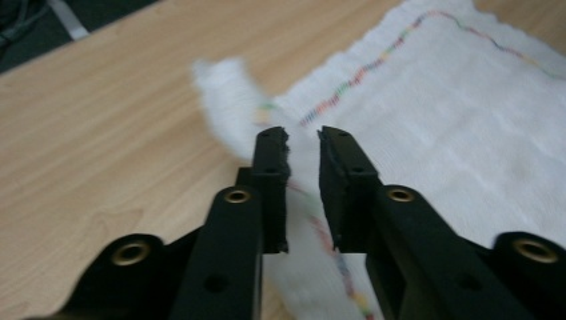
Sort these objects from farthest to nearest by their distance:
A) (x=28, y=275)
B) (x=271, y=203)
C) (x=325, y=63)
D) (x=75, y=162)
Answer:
(x=325, y=63), (x=75, y=162), (x=28, y=275), (x=271, y=203)

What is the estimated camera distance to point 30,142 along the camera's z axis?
196mm

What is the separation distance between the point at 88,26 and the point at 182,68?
4.792ft

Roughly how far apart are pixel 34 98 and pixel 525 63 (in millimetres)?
380

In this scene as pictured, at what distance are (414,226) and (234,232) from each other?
0.04m

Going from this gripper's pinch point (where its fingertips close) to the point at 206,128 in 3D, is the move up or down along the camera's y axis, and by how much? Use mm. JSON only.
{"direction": "up", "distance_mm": 24}

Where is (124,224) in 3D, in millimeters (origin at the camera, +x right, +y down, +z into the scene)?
(-90, 37, 164)

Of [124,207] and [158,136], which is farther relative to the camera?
[158,136]

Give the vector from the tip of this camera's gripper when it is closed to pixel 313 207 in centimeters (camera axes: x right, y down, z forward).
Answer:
(0.7, 2.5, 5.4)

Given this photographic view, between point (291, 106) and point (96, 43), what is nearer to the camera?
point (291, 106)

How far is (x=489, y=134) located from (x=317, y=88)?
12.0 cm

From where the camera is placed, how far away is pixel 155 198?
0.17 metres

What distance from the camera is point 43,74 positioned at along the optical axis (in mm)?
231

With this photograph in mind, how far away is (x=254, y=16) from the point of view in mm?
265

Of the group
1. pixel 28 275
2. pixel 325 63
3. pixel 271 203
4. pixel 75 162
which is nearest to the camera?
pixel 271 203

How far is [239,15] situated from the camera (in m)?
0.27

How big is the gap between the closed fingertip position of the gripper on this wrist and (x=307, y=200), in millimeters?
60

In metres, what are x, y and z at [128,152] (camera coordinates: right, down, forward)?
(-0.101, -0.005, 0.190)

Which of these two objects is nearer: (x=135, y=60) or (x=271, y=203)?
(x=271, y=203)

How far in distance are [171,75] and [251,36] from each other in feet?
0.25

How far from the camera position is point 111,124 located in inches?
7.96

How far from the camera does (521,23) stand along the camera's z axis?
25.3cm

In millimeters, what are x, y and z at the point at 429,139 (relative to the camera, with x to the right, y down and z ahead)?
(96, -14, 190)

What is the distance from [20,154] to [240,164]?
0.15 m

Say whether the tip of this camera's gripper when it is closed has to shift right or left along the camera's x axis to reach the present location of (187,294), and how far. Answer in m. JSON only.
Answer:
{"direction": "left", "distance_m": 0.026}

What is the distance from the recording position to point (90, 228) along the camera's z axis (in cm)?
16.3

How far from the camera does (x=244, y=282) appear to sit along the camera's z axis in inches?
2.01
